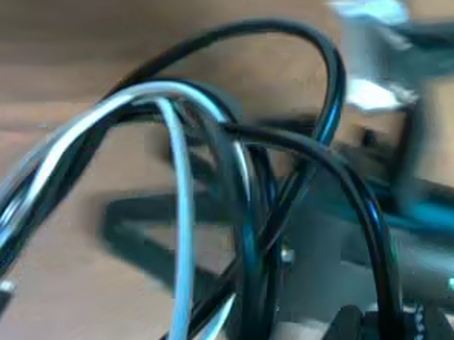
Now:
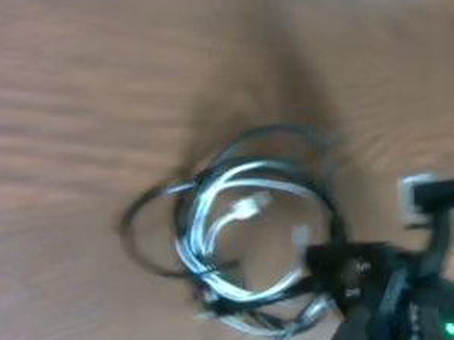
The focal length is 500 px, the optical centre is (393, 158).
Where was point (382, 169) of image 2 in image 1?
[302, 76]
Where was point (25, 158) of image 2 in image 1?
out of view
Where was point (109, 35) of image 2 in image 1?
out of view
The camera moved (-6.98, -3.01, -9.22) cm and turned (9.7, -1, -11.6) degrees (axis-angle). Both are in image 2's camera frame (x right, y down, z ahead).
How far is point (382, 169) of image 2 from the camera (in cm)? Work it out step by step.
Match in image 1: (302, 76)
Lens distortion: small
Corrected for the turn = (302, 76) rotated by (-9.7, 1, 11.6) degrees = (322, 146)
Parallax in x = 322 - 382 = -60 px
Pixels from centre = 322 - 393 = -71 px
Depth = (focal length * move right - pixels from centre * move ahead) / parallax = (500 * (-6.98) - (-71) * (-9.22)) / (-60) = (-3490 - 654.62) / (-60) = -4144.62 / (-60) = 69.1 cm
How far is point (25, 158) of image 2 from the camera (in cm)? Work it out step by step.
Match in image 1: out of view, so can't triangulate
Depth ~ 30.4 cm
